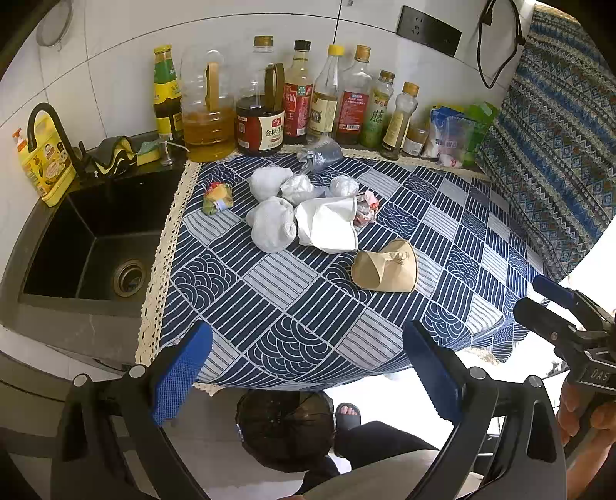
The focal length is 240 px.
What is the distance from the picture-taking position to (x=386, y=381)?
104.1cm

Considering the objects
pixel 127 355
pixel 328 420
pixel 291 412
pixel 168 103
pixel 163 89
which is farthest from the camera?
pixel 291 412

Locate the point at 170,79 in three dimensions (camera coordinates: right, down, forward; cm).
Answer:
(-28.1, -35.9, 31.7)

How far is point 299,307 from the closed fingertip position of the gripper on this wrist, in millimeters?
163

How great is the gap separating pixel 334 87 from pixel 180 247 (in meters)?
0.411

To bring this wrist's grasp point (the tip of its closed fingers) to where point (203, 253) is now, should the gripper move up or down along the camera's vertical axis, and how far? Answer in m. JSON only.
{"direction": "up", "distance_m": 0.040}

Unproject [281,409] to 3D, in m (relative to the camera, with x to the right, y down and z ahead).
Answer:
(-0.080, 0.438, 0.580)

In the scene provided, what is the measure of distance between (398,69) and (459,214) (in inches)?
14.71

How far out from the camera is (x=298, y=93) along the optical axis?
0.397 meters

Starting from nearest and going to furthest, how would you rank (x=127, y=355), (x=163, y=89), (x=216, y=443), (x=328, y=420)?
(x=127, y=355) < (x=163, y=89) < (x=328, y=420) < (x=216, y=443)

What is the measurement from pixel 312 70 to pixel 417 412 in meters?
1.435

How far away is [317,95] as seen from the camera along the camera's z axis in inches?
15.72

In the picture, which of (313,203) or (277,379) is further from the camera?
(313,203)

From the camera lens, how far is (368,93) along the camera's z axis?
42.0 cm

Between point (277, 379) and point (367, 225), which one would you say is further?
point (367, 225)

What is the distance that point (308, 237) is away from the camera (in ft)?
0.988

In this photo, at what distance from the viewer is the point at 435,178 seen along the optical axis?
508 millimetres

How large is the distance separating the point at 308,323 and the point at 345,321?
46 mm

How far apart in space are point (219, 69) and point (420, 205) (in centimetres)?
46.9

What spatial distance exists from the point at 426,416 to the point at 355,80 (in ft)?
4.687

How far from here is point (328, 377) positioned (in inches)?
10.96

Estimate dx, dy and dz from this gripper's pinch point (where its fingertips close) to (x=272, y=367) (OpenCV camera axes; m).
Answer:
(-0.041, 0.092, 0.119)

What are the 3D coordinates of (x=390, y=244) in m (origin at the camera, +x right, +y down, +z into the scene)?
(0.117, -0.017, 0.326)

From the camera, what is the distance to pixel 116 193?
0.421 m

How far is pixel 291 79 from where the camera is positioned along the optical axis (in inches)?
14.89

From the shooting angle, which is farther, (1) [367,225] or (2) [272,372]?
(1) [367,225]

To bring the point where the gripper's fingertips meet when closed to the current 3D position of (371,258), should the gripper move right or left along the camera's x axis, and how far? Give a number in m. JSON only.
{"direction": "right", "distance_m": 0.075}
